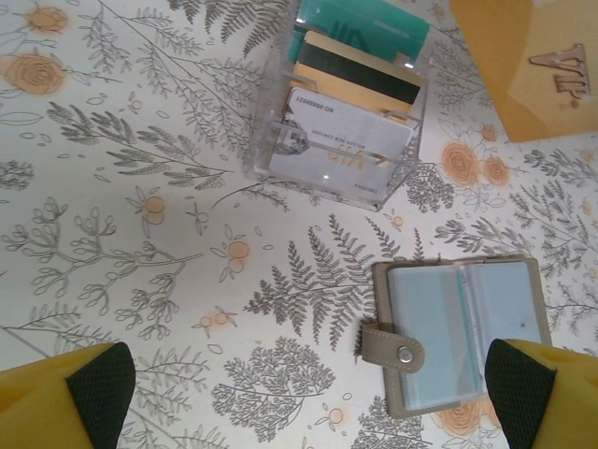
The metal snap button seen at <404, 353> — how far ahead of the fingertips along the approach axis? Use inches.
4 in.
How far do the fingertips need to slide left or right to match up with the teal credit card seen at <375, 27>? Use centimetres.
Right 5 cm.
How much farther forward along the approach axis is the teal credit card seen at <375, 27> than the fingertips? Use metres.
0.20 m.
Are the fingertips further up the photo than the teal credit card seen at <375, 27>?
No.
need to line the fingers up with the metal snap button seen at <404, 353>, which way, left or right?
Right.
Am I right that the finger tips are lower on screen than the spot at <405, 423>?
No.
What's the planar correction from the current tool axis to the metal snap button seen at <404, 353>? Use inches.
Right 2 in, down 4 in.
